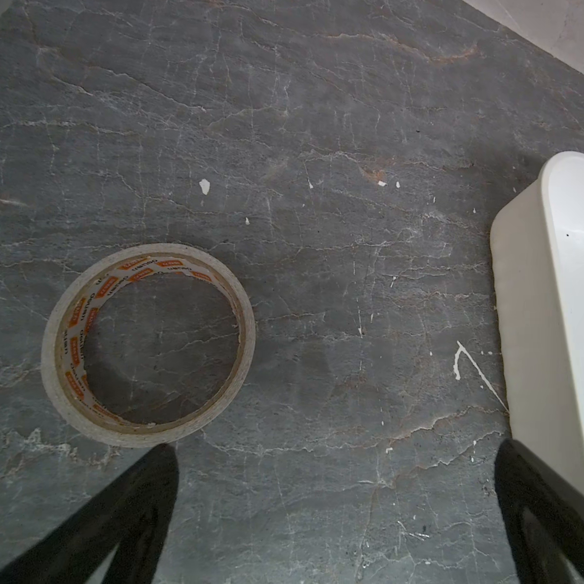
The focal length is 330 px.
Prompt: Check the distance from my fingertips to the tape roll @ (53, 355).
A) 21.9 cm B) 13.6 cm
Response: B) 13.6 cm

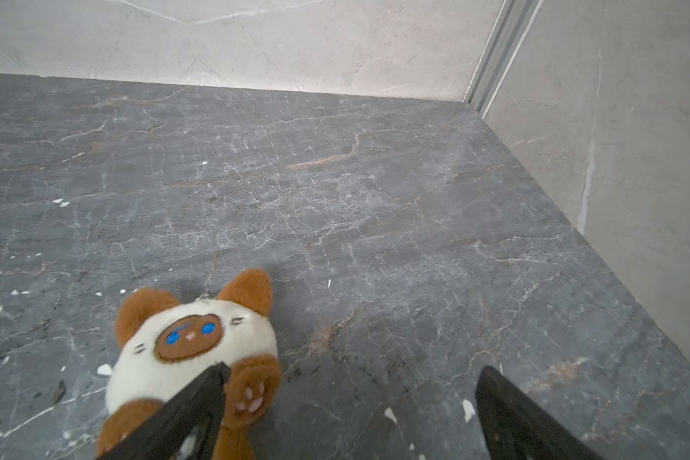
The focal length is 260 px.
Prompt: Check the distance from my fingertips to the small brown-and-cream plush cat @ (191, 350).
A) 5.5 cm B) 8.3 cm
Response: B) 8.3 cm

